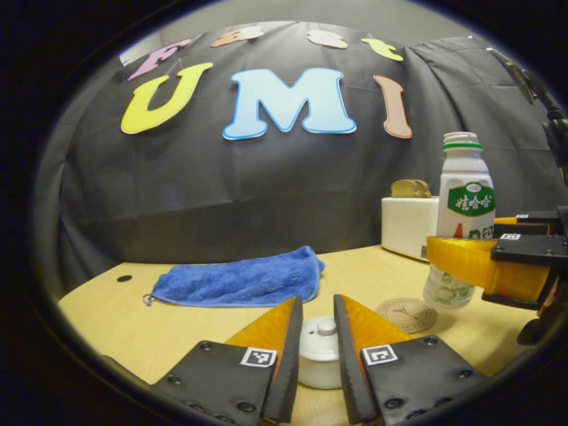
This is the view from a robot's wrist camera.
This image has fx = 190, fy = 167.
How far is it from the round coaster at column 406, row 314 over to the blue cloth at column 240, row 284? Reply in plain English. I'd say 31.0 centimetres.
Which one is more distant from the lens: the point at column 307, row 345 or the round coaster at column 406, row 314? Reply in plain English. The more distant is the round coaster at column 406, row 314.
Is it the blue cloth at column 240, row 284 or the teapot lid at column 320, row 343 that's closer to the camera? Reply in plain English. It's the teapot lid.
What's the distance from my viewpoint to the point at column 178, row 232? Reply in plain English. Close to 55.2 centimetres.
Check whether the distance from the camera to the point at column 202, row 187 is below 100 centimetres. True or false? true
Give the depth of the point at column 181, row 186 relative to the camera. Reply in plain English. Somewhere near 53.2 centimetres.
